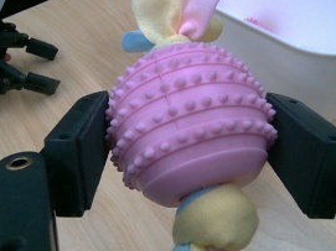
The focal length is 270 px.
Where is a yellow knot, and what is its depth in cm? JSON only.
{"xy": [214, 224], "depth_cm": 7.3}
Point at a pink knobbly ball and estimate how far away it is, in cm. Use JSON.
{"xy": [190, 121], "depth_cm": 7.7}
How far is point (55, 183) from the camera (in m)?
0.07
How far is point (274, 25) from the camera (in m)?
0.37
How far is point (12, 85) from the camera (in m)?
0.31
